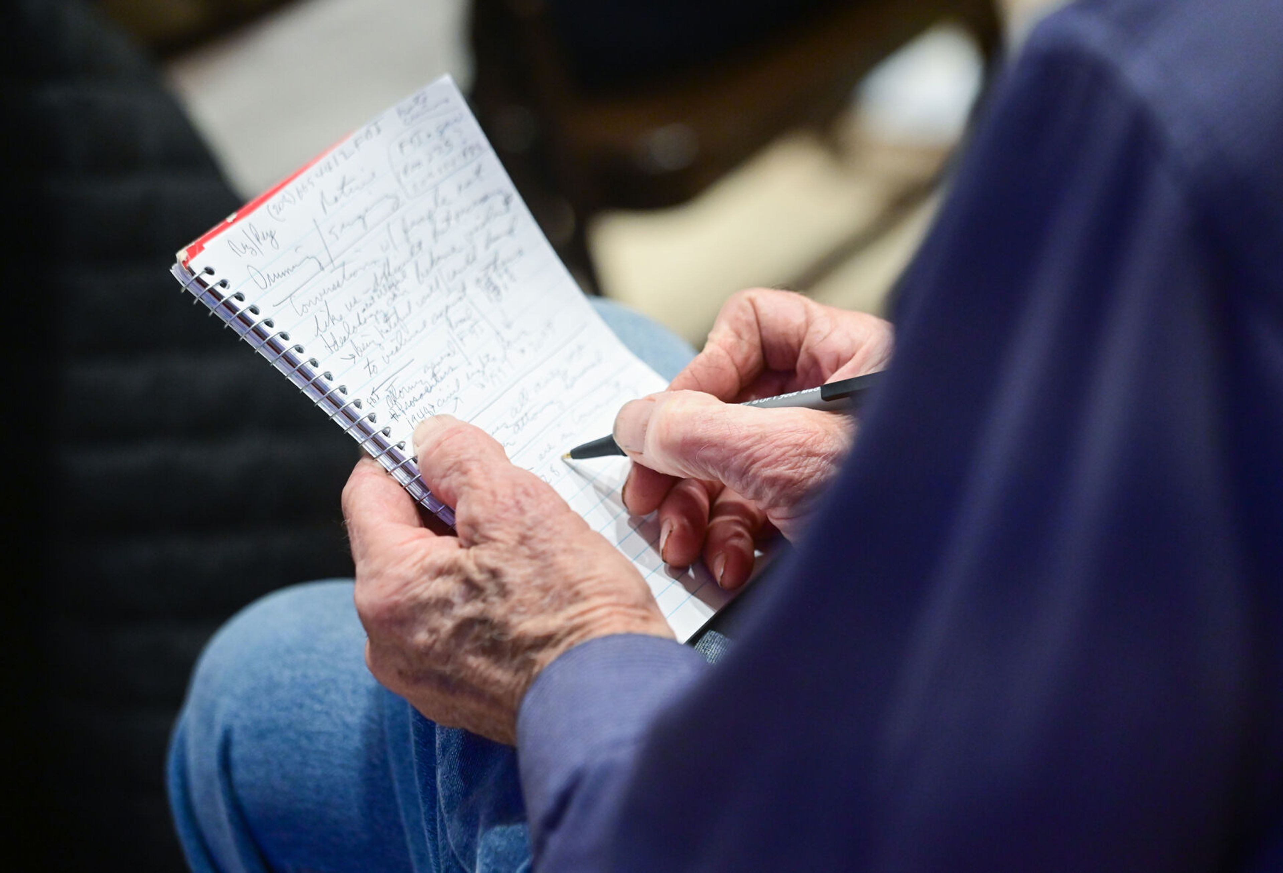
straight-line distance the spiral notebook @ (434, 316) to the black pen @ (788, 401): 0.121 meters
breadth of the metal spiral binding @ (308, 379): 0.009 meters
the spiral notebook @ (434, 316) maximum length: 0.201 meters
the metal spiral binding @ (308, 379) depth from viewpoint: 0.433 meters
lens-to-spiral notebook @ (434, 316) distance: 0.465 meters
